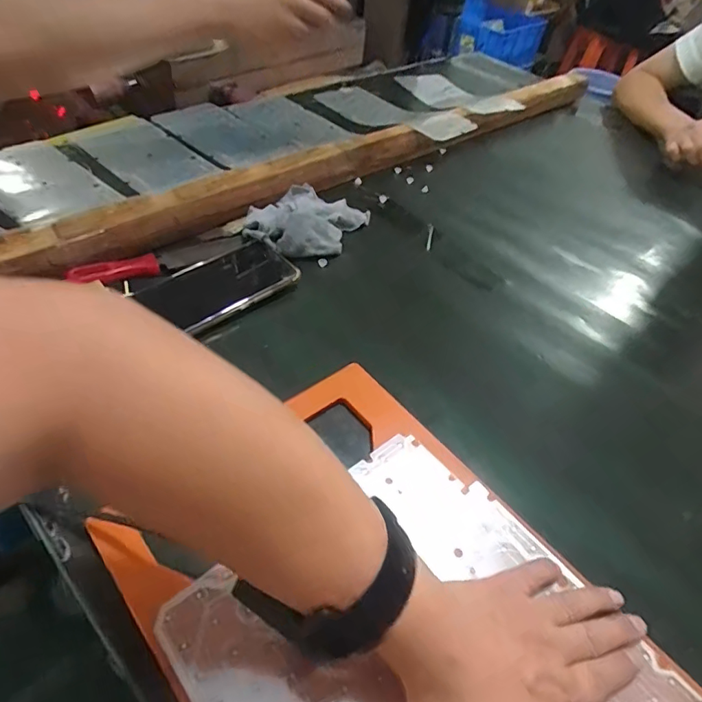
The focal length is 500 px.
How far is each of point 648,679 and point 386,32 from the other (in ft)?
4.472

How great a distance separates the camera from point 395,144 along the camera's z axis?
72.0 centimetres

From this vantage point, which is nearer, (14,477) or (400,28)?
(14,477)

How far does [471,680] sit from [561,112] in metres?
1.053

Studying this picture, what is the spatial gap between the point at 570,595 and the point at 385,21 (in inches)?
50.86

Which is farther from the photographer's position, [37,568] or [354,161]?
[37,568]

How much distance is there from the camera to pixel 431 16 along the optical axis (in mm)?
1214

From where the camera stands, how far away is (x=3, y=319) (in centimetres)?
17.7

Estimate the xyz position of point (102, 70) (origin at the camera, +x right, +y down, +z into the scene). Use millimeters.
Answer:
(-283, -318, 570)

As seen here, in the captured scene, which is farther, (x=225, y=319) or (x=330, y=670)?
(x=225, y=319)

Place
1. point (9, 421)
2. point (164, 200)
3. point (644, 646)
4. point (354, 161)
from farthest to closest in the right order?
point (354, 161) > point (164, 200) > point (644, 646) > point (9, 421)

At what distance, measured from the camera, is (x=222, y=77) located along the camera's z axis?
917 mm

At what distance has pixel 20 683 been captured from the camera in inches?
36.82

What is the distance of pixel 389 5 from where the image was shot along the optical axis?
115.8cm

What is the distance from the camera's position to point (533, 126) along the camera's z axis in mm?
958

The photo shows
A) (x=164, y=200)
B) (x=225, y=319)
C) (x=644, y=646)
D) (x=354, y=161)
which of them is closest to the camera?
(x=644, y=646)

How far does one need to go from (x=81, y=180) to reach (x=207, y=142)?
0.756ft

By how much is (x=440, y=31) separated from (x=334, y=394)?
1.130 meters

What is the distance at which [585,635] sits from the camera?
0.996ft

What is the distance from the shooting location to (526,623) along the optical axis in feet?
0.960

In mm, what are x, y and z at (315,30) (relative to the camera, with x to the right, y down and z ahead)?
(-66, -596, 934)

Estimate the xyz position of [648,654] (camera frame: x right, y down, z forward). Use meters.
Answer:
(0.187, 0.190, 0.314)

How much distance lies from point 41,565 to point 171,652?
0.870 m
